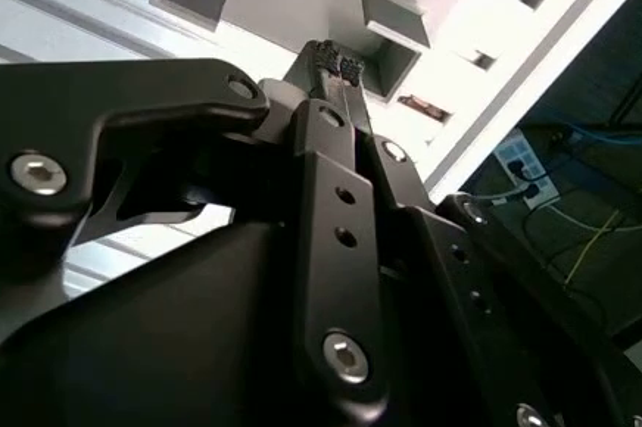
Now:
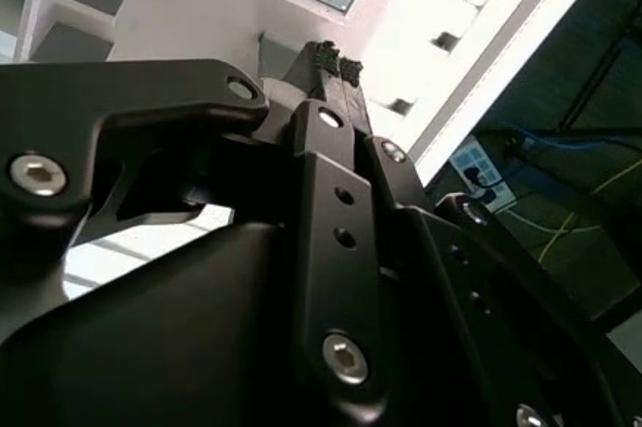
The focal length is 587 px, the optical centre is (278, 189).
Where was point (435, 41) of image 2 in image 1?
out of view
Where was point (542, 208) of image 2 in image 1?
[586, 205]
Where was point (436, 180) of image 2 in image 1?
[479, 172]
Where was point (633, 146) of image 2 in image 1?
out of view
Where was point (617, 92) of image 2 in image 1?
out of view
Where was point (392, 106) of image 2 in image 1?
[476, 61]
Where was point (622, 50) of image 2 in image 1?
out of view
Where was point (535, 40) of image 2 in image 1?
out of view
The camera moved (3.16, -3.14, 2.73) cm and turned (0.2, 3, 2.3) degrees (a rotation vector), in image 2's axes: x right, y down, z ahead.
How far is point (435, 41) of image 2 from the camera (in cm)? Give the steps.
In image 1: out of view, so can't triangulate
Depth by eye ≈ 27.9 cm
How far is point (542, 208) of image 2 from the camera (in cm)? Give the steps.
In image 1: (586, 205)
Lens distortion: small
Without the rotation = (586, 205) rotated by (-0.2, -3, -2.3) degrees = (548, 195)
Parallax in y = 195 - 208 = -13 px
Pixels from centre = 195 - 189 = 6 px
Depth = (focal length · move down - pixels from centre · move ahead) / parallax = (587 · (-3.14) - 6 · 2.73) / (-13) = (-1843.18 - 16.38) / (-13) = -1859.56 / (-13) = 143.0 cm
